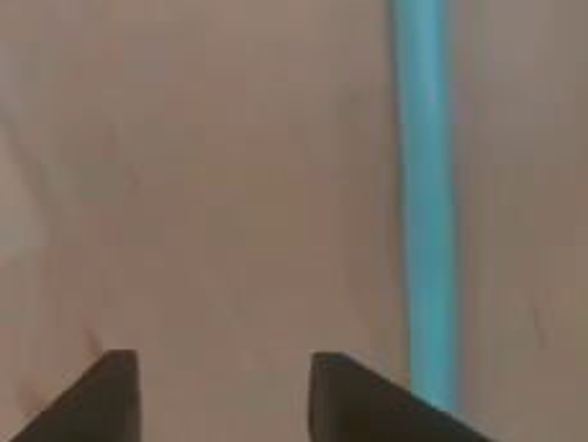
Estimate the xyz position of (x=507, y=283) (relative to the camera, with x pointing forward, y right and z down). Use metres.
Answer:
(0.143, 0.034, 0.010)

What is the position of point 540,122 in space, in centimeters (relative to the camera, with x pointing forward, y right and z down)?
(13.7, 3.7, -1.5)

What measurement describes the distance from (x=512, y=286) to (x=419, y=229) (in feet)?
0.061

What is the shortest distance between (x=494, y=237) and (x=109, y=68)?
6.8 cm

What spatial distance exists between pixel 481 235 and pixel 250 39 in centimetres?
4.9

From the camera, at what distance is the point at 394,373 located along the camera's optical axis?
0.147 m

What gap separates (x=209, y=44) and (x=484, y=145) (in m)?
0.046

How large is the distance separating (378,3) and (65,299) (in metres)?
0.071

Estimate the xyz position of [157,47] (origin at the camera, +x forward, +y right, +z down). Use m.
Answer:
(0.132, -0.022, -0.028)

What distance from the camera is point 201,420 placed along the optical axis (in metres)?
0.148

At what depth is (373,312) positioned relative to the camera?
14.4 centimetres

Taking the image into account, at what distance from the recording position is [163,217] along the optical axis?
0.456 feet

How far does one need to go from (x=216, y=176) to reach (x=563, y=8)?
0.190 ft

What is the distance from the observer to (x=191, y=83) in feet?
0.439

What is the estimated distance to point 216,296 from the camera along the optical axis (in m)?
0.143

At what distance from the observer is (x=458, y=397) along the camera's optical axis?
148mm

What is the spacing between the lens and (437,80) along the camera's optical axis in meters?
0.134

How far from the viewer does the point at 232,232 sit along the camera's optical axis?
0.459 ft
